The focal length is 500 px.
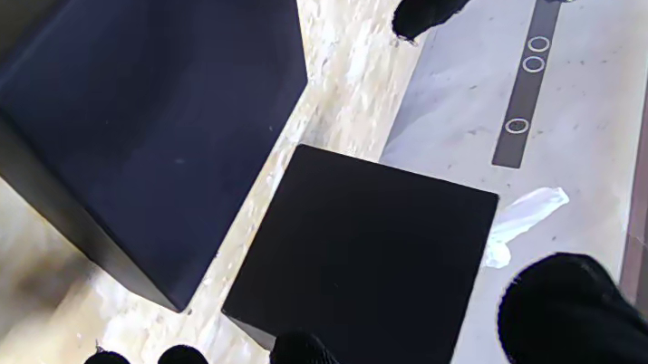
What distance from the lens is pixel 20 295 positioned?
16.1 cm

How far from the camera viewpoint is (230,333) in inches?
14.24

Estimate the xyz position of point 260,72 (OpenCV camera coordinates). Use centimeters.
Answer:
(-2.9, -4.8, 21.8)

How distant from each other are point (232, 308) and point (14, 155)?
0.24 meters

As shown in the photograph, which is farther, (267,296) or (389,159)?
(389,159)

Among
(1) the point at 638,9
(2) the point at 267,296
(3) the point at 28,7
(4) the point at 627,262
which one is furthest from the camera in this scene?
(1) the point at 638,9

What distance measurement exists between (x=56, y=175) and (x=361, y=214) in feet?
0.84

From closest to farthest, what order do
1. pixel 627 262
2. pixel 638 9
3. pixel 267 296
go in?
pixel 267 296 → pixel 627 262 → pixel 638 9

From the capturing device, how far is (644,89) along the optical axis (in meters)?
0.77

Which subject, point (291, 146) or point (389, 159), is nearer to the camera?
point (291, 146)

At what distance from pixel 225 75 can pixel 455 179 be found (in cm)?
62.8

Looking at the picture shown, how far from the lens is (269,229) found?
0.36 metres

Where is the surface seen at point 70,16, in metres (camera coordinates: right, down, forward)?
(-0.061, -0.040, 0.110)

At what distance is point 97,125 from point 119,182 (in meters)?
0.02

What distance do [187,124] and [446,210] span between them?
0.744ft

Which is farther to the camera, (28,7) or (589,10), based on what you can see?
(589,10)

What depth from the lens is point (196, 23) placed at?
0.527 ft

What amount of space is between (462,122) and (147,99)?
72.7 centimetres

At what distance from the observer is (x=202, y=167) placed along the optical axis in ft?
0.62

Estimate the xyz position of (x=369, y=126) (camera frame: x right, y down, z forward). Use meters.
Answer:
(0.050, -0.066, 0.604)

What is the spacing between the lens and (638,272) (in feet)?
2.13

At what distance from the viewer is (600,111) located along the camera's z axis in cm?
77.2

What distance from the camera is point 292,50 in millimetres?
245
